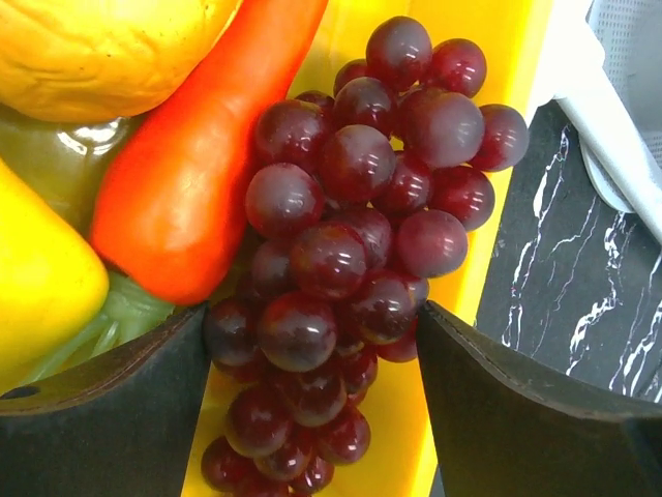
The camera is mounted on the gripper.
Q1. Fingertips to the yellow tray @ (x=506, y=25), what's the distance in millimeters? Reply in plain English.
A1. Approximately 117 millimeters.

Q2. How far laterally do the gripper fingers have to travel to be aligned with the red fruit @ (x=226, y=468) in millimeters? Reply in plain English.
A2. Roughly 26 millimeters to the left for the red fruit @ (x=226, y=468).

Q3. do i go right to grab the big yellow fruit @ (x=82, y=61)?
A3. No.

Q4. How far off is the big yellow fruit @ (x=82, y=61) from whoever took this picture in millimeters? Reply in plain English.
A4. Roughly 87 millimeters.

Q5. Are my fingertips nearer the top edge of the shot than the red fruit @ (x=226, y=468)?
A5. Yes.

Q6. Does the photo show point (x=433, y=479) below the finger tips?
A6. Yes.

